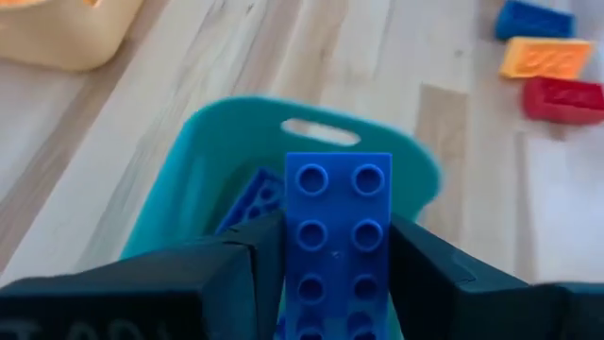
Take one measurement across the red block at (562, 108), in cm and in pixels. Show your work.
Physical size ≈ 3.7 cm
Endpoints: (561, 123), (565, 81)
Apparent size = √((565 - 561)² + (123 - 81)²) = 42 px
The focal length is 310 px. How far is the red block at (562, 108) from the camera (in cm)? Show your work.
Depth = focal length × physical size / apparent size = 310 × 3.7 / 42 = 27.3 cm
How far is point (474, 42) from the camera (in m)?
0.307
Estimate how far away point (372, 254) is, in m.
0.086
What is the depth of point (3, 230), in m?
0.212
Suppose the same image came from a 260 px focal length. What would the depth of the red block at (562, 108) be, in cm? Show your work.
Depth = focal length × physical size / apparent size = 260 × 3.7 / 42 = 22.9 cm
